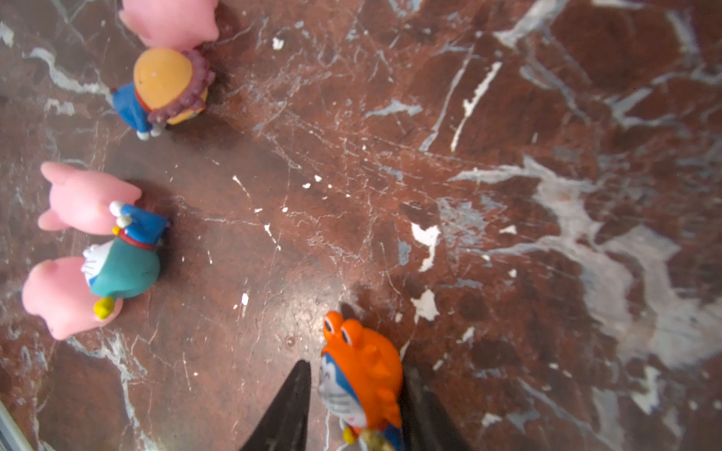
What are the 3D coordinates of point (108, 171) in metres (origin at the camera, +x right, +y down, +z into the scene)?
(-0.151, -0.032, 0.158)

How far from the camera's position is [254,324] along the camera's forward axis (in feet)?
0.394

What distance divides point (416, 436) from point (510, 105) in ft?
0.343

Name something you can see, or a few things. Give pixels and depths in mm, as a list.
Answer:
- teal-hooded figurine (125, 265): 119 mm
- orange crab-hooded figurine (363, 375): 81 mm

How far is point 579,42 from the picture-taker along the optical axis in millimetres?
83

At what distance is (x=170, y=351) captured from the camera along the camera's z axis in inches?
5.39

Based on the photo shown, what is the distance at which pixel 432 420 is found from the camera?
0.065m

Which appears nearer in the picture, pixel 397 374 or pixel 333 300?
pixel 397 374

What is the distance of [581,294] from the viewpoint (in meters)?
0.081

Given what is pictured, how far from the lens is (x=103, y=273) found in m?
0.115

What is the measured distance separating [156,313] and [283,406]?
4.49 inches

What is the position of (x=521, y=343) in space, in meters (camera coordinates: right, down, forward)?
(0.057, 0.037, 0.086)

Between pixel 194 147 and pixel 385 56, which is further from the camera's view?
pixel 194 147

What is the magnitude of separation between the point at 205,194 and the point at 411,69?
0.368 ft

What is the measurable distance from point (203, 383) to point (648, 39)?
216mm

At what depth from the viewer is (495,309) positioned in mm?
88

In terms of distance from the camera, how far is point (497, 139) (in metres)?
0.089

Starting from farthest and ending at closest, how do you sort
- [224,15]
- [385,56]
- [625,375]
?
[224,15]
[385,56]
[625,375]
